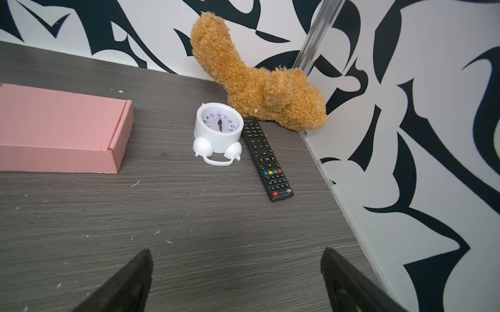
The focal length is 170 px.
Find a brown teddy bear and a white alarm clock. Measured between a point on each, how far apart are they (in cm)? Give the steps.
Brown teddy bear: at (276, 95), depth ~ 33.3 cm
White alarm clock: at (219, 121), depth ~ 33.2 cm
Offset across the image ~ 11.9 cm
Depth offset = 33.3 - 33.2 = 0.1 cm
Total distance = sqrt(offset across the image**2 + depth offset**2) = sqrt(11.9**2 + 0.1**2) = 11.9 cm
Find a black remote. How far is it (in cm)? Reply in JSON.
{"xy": [278, 190], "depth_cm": 29.1}
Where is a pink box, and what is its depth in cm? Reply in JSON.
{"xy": [65, 131], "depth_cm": 21.6}
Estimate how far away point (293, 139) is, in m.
0.43
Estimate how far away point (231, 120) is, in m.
0.34
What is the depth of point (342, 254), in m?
0.26
